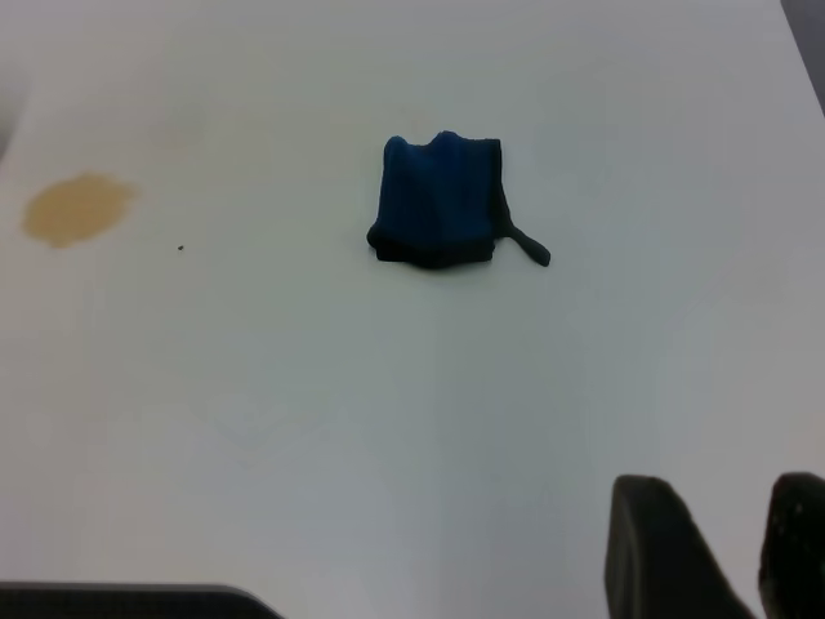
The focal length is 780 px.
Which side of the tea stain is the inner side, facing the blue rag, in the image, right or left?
Right.
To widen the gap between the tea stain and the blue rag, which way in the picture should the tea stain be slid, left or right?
Left.
